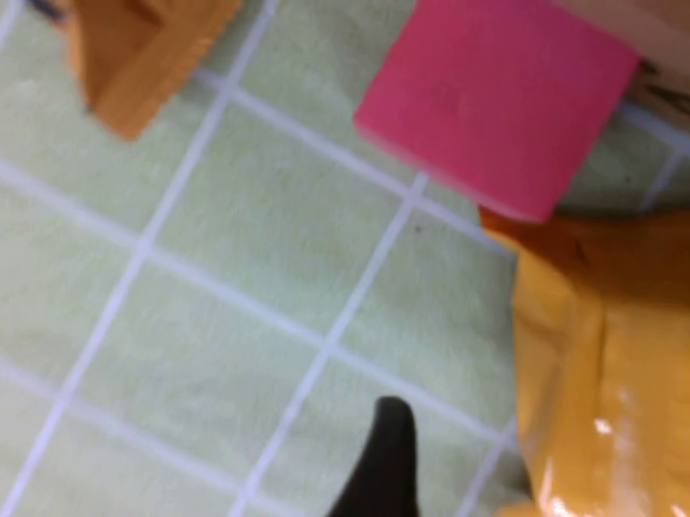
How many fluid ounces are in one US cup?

8 fluid ounces

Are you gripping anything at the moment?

No, the dark finger tip in view isn't touching anything that I can see.

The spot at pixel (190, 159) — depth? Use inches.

6 inches

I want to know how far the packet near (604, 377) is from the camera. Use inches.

5 inches

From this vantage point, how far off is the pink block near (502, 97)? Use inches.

5 inches

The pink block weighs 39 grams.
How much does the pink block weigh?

39 grams

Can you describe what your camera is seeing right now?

I see a pale green surface with a grid of white lines, a pink block near the top, shiny orange-yellow packaging on the right, part of an orange-brown wrapper at the top left, and a dark finger tip at the bottom.

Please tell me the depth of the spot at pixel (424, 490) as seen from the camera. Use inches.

7 inches

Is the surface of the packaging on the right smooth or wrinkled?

It is wrinkled, with visible creases.

